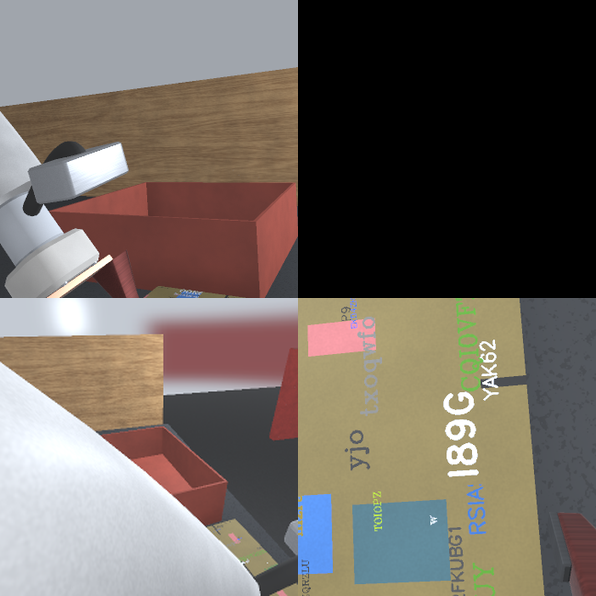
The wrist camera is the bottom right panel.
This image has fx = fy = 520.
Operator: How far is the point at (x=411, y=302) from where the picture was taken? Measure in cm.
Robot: 14.5
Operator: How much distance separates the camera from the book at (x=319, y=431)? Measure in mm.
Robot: 145
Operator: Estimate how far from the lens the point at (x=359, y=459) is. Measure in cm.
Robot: 14.2
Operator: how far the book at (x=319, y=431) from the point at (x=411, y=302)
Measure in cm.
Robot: 4.5
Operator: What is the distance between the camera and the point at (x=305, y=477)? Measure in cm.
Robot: 14.4
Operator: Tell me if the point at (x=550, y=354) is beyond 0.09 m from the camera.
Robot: yes
